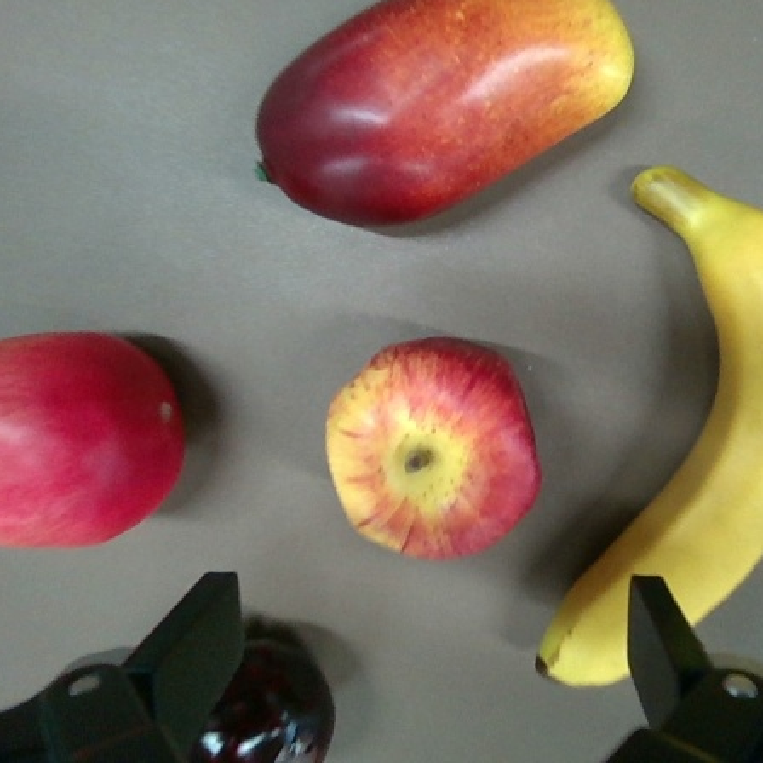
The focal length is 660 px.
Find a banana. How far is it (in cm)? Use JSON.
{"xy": [743, 440], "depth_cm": 21.7}
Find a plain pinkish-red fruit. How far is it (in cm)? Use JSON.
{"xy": [50, 436], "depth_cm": 19.8}
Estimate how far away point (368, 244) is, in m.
0.25
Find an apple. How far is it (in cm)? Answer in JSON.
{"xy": [431, 447], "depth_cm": 19.8}
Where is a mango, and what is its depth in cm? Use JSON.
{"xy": [445, 91], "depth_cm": 18.8}
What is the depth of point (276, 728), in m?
0.23
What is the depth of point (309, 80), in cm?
19.4
